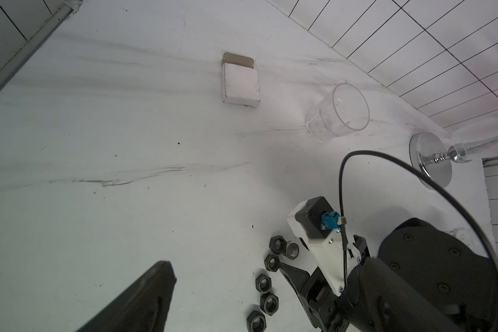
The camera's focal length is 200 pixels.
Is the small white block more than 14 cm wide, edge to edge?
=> no
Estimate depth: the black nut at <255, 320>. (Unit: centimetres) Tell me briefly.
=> 27.9 cm.
